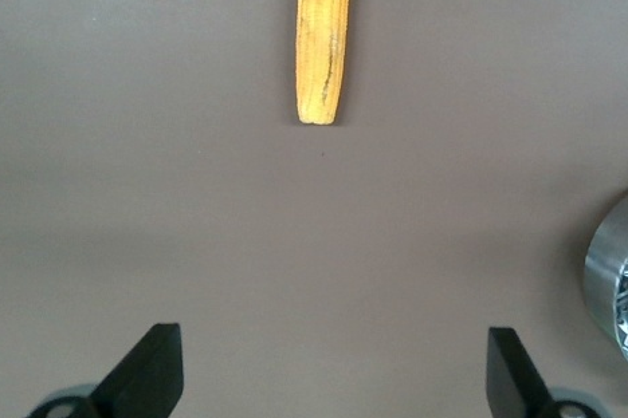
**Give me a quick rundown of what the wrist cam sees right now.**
A plain grey-brown surface, mostly empty, with a long yellow object that looks like corn coming in from the top edge. A round silver metallic item is cut off at the right edge. Two black gripper fingers show at the bottom left and bottom right.

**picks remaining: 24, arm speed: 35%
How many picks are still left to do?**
There are 24 picks remaining.

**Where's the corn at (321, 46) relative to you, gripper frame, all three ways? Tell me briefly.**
Head 0.037 meters left, 0.121 meters up and 0.357 meters forward.

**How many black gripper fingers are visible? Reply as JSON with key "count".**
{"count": 2}

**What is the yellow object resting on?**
a plain grey-brown surface

